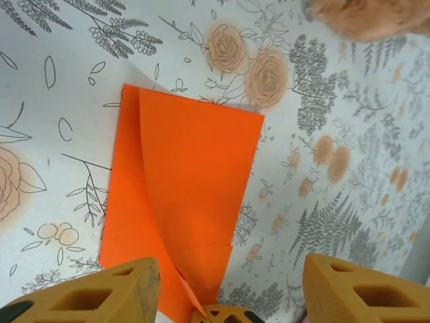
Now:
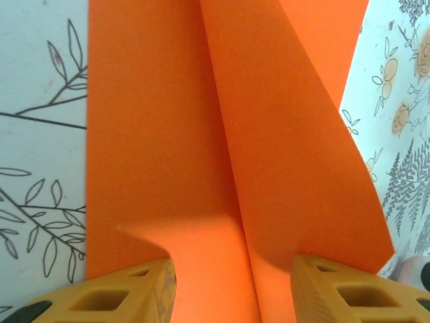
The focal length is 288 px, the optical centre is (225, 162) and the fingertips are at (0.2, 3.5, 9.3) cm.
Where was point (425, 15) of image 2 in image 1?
[318, 130]
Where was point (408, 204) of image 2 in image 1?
[318, 248]
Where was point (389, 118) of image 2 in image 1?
[296, 186]
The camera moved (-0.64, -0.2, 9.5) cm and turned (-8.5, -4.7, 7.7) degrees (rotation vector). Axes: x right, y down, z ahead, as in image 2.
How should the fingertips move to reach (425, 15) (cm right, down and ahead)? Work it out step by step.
In image 1: (318, 130)
Lens distortion: small
With the camera's turn undone = (318, 130) rotated by (8.5, 4.7, -7.7) degrees = (340, 69)
Parallax in x = 340 − 425 = -85 px
Pixels from centre = 340 − 225 = 115 px
Depth = (focal length × move right − pixels from centre × move ahead) ÷ parallax = (288 × (-0.64) − 115 × 9.5) ÷ (-85) = (-184.32 − 1092.5) ÷ (-85) = -1276.82 ÷ (-85) = 15.0 cm
Right of the camera ≈ 10.6 cm
Down from the camera ≈ -7.8 cm
Offset = (right, down, depth) − fingertips = (10.6, -7.8, 15.0) − (0.2, 3.5, 9.3) = (10.4, -11.3, 5.7) cm
Between the fingers? no
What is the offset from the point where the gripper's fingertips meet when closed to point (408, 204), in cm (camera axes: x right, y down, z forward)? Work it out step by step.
In image 1: (318, 248)
Lens distortion: small
With the camera's turn undone = (318, 248) rotated by (8.5, 4.7, -7.7) degrees = (350, 191)
Parallax in x = 350 − 408 = -58 px
Pixels from centre = 350 − 225 = 125 px
Depth = (focal length × move right − pixels from centre × move ahead) ÷ parallax = (288 × (-0.64) − 125 × 9.5) ÷ (-58) = (-184.32 − 1187.5) ÷ (-58) = -1371.82 ÷ (-58) = 23.7 cm
Right of the camera ≈ 15.3 cm
Down from the camera ≈ 3.5 cm
Offset = (right, down, depth) − fingertips = (15.3, 3.5, 23.7) − (0.2, 3.5, 9.3) = (15.1, 0.0, 14.4) cm
Between the fingers? no
